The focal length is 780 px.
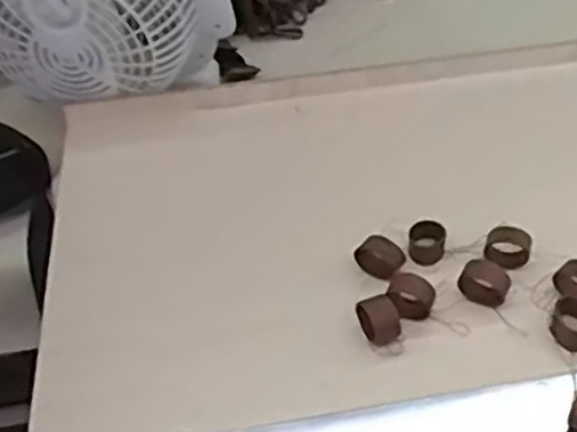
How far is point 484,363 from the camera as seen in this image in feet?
1.615

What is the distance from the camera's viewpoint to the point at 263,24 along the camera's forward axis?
94.1 cm

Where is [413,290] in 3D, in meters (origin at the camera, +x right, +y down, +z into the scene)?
(0.083, 0.049, 0.523)

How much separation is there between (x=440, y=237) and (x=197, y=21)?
32.3 centimetres

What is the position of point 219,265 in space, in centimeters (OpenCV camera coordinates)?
(-5.0, 3.5, 56.7)

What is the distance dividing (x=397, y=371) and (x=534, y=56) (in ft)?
1.295

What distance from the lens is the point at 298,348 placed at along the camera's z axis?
512mm

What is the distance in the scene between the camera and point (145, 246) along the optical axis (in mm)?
578

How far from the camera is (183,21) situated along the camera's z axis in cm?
71.6

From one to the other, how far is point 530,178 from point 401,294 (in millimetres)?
172

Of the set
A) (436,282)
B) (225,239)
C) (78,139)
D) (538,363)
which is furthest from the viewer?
(78,139)

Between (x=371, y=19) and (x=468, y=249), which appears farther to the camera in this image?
(x=371, y=19)

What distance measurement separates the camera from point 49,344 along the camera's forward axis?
52.3cm

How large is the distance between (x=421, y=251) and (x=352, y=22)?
51.3cm

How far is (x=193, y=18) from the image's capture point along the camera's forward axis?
0.726 m

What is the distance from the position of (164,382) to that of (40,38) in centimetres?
34.9

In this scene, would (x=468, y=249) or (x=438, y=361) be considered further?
(x=468, y=249)

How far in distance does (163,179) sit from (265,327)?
0.178 metres

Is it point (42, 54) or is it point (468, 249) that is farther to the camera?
point (42, 54)

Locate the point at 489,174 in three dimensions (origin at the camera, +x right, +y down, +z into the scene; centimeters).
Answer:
(16.2, -3.3, 62.4)

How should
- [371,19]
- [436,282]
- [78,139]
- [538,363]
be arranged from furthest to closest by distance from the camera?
[371,19], [78,139], [436,282], [538,363]

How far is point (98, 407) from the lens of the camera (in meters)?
0.479

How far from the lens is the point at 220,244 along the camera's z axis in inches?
23.04
